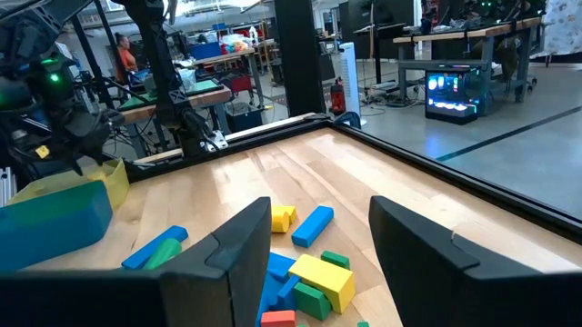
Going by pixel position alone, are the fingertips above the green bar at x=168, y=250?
yes
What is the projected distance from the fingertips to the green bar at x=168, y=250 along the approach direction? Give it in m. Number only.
0.226
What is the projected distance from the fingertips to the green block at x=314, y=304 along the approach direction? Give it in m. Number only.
0.116
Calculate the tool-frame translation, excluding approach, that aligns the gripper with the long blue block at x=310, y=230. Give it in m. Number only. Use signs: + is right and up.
0.016, -0.161
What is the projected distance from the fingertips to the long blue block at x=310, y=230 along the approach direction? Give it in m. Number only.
0.236
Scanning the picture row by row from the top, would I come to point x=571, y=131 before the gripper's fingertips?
yes
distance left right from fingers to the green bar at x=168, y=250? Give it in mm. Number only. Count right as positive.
-170
